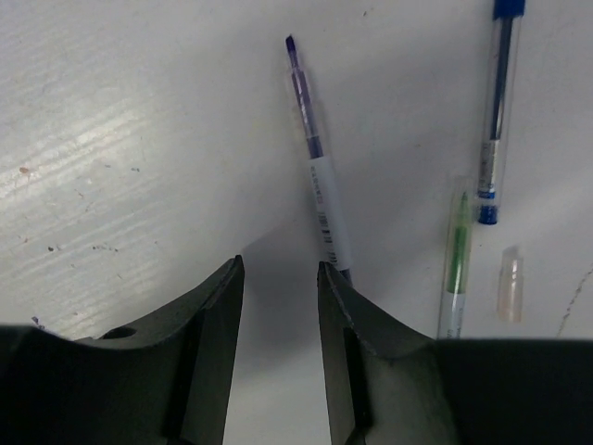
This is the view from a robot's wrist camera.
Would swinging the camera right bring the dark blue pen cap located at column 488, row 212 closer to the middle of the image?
yes
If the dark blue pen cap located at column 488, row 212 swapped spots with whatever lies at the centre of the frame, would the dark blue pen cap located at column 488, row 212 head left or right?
left
